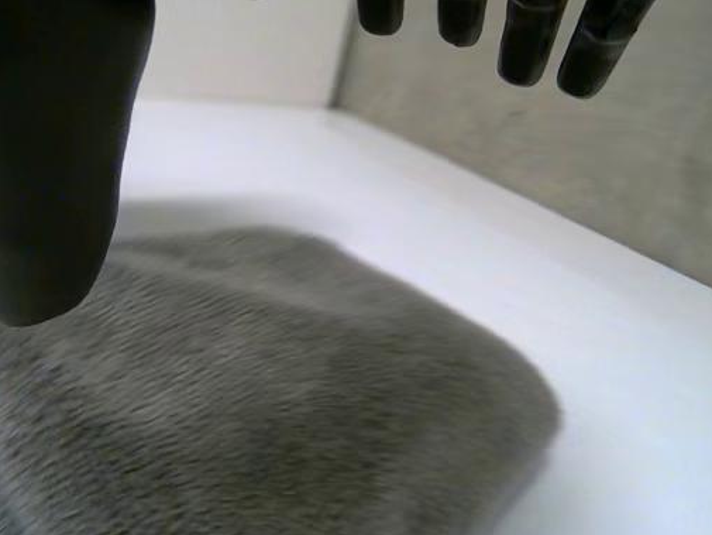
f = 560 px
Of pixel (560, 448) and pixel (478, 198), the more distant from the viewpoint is pixel (478, 198).
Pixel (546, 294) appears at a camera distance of 47.0 cm.
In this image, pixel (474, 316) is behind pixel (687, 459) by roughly 7.4 cm.
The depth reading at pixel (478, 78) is 77.6 cm.
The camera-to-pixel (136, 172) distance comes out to 46.9 cm.
